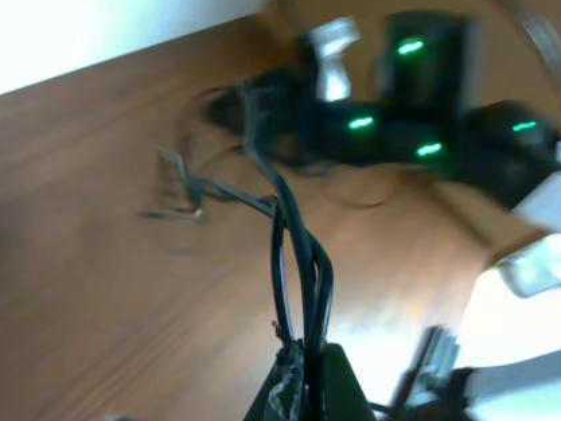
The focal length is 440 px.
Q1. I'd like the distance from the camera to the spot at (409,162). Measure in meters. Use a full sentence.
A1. The camera sees the spot at (409,162) at a depth of 0.364 meters.

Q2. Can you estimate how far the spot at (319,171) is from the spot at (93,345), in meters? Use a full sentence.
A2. The distance of the spot at (93,345) from the spot at (319,171) is about 0.344 meters.

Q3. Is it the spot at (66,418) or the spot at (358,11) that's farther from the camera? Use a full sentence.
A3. Given the spot at (66,418) and the spot at (358,11), the farther one from the lens is the spot at (358,11).

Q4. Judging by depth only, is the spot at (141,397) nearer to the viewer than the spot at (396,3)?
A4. Yes.

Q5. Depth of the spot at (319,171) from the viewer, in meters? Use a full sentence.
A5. The distance from the camera to the spot at (319,171) is 0.417 meters.

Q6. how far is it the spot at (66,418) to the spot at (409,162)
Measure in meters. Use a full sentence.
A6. A straight line from the spot at (66,418) to the spot at (409,162) would be 0.444 meters long.

